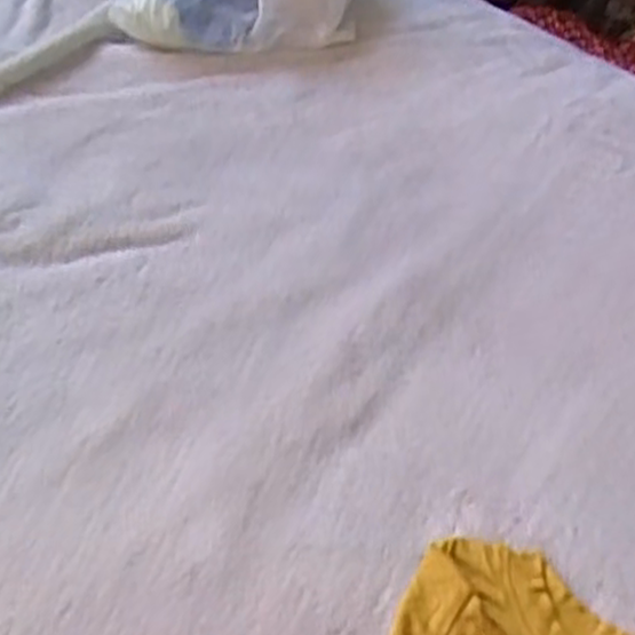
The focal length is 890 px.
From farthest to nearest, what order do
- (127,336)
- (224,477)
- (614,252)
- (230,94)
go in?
1. (230,94)
2. (614,252)
3. (127,336)
4. (224,477)

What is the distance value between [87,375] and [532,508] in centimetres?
28.8

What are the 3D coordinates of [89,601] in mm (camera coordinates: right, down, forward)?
(-121, 150, 477)

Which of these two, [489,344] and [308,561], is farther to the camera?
[489,344]

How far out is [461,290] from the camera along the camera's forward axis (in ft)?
2.159

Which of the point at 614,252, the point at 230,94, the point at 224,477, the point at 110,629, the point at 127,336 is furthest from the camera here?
the point at 230,94

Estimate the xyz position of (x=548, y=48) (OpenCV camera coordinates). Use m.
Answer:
(0.235, -0.274, 0.901)

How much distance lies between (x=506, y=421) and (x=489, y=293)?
11.6cm

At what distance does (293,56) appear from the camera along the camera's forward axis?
0.834 m

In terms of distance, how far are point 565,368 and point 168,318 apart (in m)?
0.274

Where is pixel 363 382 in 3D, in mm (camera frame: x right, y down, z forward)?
(30, 42, 586)

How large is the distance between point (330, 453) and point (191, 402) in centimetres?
9.5

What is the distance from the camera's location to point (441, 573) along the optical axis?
1.596 feet

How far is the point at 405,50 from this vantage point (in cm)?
86.1

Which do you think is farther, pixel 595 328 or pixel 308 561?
pixel 595 328

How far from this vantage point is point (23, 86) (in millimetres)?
776

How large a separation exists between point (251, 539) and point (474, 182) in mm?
375

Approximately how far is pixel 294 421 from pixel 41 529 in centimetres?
16.2

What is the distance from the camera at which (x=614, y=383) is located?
1.974ft

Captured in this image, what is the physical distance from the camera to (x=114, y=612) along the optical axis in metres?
0.474

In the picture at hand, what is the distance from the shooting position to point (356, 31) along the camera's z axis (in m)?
0.859

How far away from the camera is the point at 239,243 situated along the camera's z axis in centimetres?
67.6

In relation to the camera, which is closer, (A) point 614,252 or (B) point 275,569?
(B) point 275,569
